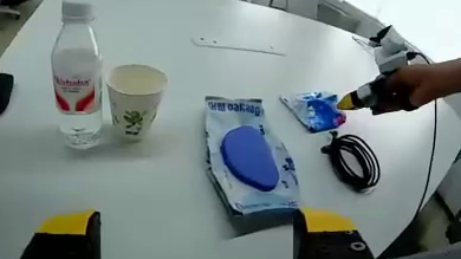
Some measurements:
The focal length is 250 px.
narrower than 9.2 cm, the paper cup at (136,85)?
yes
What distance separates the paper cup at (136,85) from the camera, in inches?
I'd say 12.0 in.
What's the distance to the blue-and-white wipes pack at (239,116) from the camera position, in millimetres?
Approximately 393 mm.
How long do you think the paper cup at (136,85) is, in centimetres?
It comes to about 9.1 cm.
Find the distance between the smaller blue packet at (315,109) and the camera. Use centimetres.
47.3 cm.
